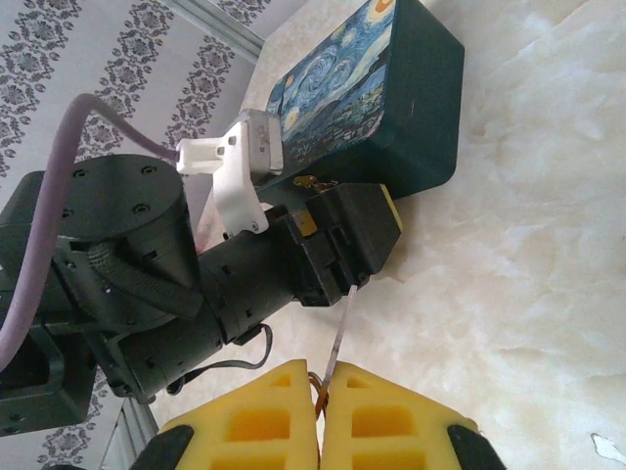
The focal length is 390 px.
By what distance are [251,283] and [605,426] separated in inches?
6.82

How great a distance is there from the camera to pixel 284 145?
310 mm

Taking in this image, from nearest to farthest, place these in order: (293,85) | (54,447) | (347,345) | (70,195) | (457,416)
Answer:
1. (457,416)
2. (70,195)
3. (347,345)
4. (293,85)
5. (54,447)

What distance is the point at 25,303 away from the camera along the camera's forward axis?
0.123 meters

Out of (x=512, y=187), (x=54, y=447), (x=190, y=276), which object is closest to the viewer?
(x=190, y=276)

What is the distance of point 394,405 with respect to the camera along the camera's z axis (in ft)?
0.232

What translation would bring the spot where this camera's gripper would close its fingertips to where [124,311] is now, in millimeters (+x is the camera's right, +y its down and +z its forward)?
(-79, -5, 66)

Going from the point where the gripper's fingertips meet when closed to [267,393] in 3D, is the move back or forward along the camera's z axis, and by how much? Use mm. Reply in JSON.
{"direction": "back", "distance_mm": 18}

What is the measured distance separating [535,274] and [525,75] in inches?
5.11

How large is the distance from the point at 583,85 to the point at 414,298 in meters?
0.153

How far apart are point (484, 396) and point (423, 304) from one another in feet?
0.216

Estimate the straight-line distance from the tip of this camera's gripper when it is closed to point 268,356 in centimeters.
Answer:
28.9

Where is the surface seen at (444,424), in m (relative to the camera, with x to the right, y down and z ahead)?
(0.022, 0.031, 0.064)

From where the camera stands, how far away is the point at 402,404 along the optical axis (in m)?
0.071

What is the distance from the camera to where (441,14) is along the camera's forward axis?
330mm

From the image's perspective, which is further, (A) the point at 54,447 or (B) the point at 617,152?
(A) the point at 54,447

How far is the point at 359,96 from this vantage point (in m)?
0.243

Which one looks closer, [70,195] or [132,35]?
[70,195]

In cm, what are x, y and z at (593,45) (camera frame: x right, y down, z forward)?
(15.4, -10.7, 21.0)

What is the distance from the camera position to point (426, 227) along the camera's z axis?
0.865 feet

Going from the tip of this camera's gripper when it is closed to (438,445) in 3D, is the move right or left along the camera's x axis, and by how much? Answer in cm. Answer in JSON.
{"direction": "right", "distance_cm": 1.9}

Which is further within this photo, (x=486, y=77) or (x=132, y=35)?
(x=132, y=35)

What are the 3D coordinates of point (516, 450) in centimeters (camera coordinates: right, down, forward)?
(9.3, 9.7, 17.4)

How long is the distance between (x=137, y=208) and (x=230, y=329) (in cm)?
9.3

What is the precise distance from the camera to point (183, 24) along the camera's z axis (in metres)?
0.750

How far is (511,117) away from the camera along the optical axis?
0.779ft

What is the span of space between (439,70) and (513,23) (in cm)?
6.0
